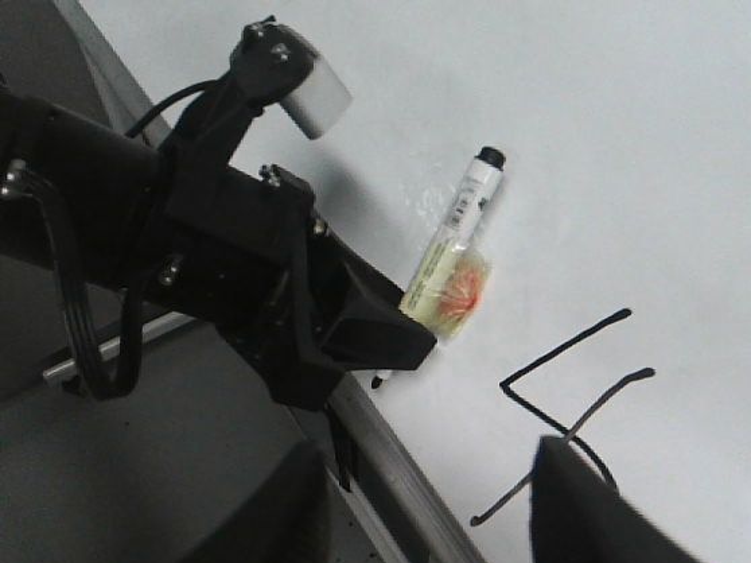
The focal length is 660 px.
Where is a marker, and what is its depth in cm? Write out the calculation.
Location: (482, 175)
Opposite edges: (438, 226), (470, 242)
Span in pixels = √((470 - 438)² + (242 - 226)²) = 36 px
Real span ≈ 1.7 cm
Depth = focal length × real span / span in pixels = 660 × 1.7 / 36 = 31.2 cm
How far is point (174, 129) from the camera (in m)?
0.242
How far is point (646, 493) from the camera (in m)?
0.276
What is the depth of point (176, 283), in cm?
24.3
